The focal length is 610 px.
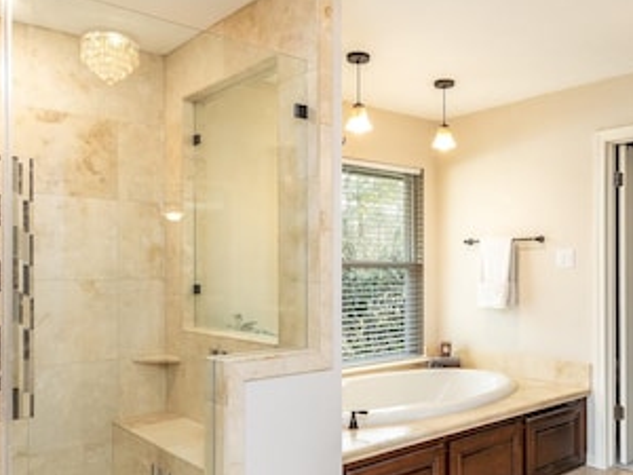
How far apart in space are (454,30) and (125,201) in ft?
6.27

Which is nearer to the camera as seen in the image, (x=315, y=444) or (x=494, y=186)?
(x=315, y=444)

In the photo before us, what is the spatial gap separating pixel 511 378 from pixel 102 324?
9.47ft

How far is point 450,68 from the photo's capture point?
3784 mm

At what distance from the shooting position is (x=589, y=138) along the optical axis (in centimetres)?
398

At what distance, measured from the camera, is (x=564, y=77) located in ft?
12.8

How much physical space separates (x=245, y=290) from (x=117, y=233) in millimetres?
573

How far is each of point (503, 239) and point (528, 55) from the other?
138cm

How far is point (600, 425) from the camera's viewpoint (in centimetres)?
382

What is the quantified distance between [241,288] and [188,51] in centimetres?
104

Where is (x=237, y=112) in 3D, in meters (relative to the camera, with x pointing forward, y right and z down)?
(2.77, -0.34, -0.55)

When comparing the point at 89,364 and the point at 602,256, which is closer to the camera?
the point at 89,364

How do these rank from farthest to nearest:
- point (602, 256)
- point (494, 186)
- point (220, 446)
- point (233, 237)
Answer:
point (494, 186) > point (602, 256) > point (233, 237) > point (220, 446)

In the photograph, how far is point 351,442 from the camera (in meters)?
2.79

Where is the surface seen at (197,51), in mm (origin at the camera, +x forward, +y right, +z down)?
(2720, -498, -792)

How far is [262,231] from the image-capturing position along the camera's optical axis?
2686mm

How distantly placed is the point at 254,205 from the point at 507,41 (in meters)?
1.75

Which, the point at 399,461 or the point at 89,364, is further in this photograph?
the point at 399,461

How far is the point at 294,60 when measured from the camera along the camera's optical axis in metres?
2.60

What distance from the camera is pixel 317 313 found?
98.6 inches

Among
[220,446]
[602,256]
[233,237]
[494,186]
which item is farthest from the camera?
[494,186]

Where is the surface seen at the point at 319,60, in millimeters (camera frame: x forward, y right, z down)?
(2545, 26, -723)

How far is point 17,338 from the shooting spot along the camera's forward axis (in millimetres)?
2196
